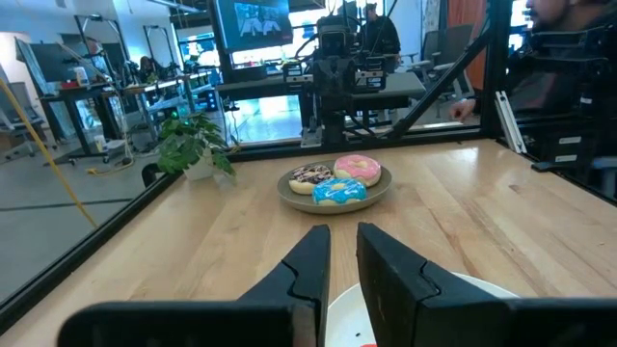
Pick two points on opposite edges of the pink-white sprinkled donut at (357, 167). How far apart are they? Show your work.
Physical size ≈ 8.2 cm
Opposite edges: (335, 161), (380, 176)
Size in the image = sqrt((380 - 335)^2 + (176 - 161)^2) = 47 px
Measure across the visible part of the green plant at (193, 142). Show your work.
Physical size ≈ 11.9 cm
Opposite edges: (163, 142), (225, 144)
Size in the image = sqrt((225 - 163)^2 + (144 - 142)^2) = 62 px
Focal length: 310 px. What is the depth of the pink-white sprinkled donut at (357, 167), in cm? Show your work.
Depth = focal length * physical size / size in the image = 310 * 8.2 / 47 = 54.1 cm
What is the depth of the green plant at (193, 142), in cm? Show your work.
Depth = focal length * physical size / size in the image = 310 * 11.9 / 62 = 59.5 cm
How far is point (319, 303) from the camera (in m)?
0.06
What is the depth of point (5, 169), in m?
3.40
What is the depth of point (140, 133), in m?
3.48
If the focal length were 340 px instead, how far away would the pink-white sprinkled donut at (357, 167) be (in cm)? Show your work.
Depth = focal length * physical size / size in the image = 340 * 8.2 / 47 = 59.3 cm
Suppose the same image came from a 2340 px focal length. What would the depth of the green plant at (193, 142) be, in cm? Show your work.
Depth = focal length * physical size / size in the image = 2340 * 11.9 / 62 = 449.1 cm
